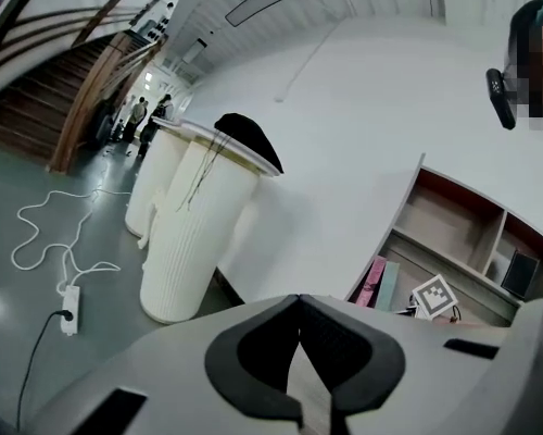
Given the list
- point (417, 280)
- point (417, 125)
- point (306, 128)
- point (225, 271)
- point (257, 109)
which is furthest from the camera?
point (257, 109)

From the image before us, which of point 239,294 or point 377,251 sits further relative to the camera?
point 239,294

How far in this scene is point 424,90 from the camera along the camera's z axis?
45.7 centimetres

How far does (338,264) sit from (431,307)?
1.382ft

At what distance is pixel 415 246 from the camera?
419mm

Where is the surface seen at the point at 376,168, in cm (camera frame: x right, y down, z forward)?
(42.5, -20.7, 57.3)

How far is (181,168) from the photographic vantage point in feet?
1.647

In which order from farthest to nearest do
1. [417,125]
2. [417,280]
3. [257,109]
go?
[257,109] > [417,125] > [417,280]

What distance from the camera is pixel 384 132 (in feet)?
1.863

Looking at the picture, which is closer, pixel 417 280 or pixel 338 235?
pixel 417 280

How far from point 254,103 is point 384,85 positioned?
40.08 inches

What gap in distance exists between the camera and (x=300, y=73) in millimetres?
996

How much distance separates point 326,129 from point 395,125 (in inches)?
13.54

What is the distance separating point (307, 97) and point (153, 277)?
1240 millimetres

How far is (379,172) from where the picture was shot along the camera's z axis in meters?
0.563

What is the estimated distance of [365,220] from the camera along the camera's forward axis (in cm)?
57.0

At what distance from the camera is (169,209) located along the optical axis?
0.511 m

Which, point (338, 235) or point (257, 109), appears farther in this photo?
point (257, 109)

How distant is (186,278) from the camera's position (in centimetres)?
56.0

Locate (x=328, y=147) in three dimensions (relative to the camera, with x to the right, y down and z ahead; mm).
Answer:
(273, -347, 734)

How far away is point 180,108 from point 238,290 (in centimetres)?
392.4

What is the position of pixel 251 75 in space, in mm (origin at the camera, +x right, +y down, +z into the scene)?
(-269, -1540, 1473)

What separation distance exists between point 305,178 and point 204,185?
0.487 m
